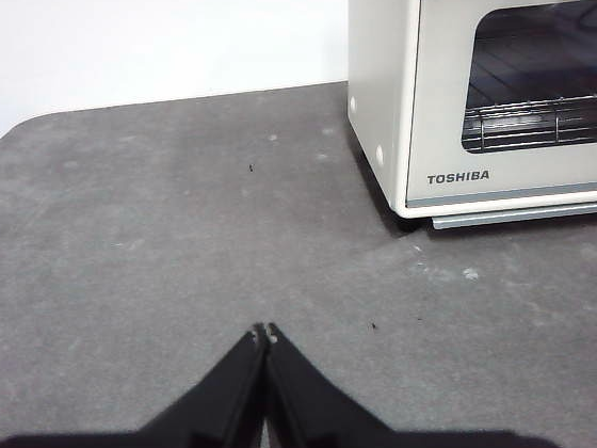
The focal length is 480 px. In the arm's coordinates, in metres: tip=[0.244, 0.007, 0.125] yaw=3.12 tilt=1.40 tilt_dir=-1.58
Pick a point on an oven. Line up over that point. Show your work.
Oven: at (472, 78)
Spot straight below the gripper: below the picture
Gap right in the picture ≈ 0.126 m
Gap up in the picture ≈ 0.213 m
Picture right, in the arm's axes = (cos(yaw), sin(yaw)) = (cos(3.12), sin(3.12)) = (-1.000, 0.022)
Picture up, in the arm's axes = (-sin(yaw), cos(yaw)) = (-0.022, -1.000)
Move = gap right * picture right + gap up * picture up = 0.126 * (-1.000, 0.022) + 0.213 * (-0.022, -1.000) = (-0.131, -0.210) m
Target = tip + move = (0.244, 0.007) + (-0.131, -0.210) = (0.113, -0.203) m
Distance to move = sqrt((-0.131)^2 + (-0.210)^2) = 0.248 m
Already lined up (within 0.02 m)? 0.248 >= 0.02, so no
